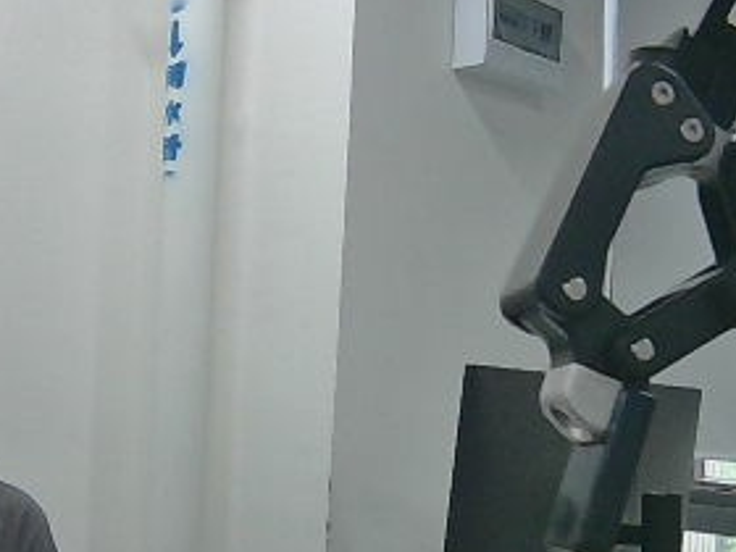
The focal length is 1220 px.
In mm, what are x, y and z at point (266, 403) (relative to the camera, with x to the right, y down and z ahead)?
(-209, 263, 2511)

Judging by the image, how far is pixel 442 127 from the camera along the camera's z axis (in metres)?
2.652

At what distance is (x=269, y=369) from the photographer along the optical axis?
251.5 cm

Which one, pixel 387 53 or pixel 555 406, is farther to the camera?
pixel 387 53

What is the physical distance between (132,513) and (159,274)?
0.521m

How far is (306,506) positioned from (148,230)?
2.439ft

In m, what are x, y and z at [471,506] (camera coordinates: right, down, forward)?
(0.090, 0.200, 1.046)

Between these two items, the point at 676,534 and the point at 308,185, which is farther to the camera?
the point at 308,185

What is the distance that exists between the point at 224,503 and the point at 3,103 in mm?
932

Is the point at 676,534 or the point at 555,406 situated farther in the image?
the point at 676,534

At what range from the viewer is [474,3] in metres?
2.677

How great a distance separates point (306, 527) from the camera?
2.410m

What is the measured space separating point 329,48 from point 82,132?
57.2 centimetres

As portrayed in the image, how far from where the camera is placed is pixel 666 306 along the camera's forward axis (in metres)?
0.268

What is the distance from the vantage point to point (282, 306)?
2507mm

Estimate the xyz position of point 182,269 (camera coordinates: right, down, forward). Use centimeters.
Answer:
(-38.8, -1.2, 258.9)

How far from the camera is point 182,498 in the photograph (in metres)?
2.565

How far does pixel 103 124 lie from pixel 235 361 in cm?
58.8

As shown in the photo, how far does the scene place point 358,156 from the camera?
247.2 cm

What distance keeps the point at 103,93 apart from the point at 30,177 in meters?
0.255

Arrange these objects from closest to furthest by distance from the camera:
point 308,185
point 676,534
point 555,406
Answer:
1. point 555,406
2. point 676,534
3. point 308,185

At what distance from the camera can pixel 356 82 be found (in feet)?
8.108

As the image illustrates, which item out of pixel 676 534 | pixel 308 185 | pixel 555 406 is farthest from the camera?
pixel 308 185
